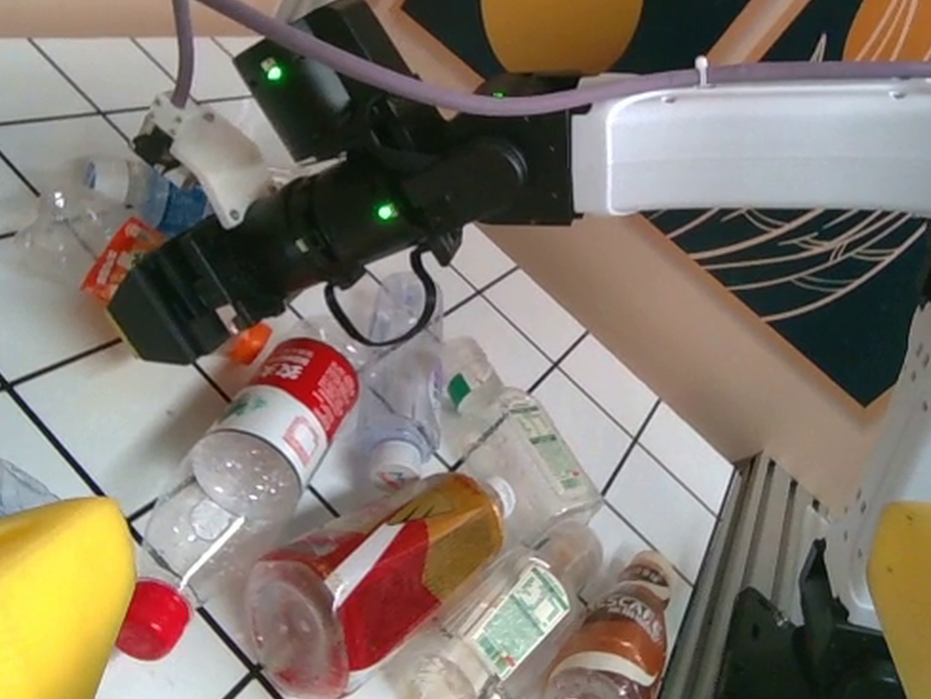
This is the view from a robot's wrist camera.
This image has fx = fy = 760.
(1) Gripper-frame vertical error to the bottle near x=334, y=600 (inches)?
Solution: 8.4 inches down.
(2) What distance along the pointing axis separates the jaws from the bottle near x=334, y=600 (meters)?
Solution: Approximately 0.165 meters.
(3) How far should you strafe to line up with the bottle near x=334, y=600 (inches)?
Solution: 2.8 inches to the left.
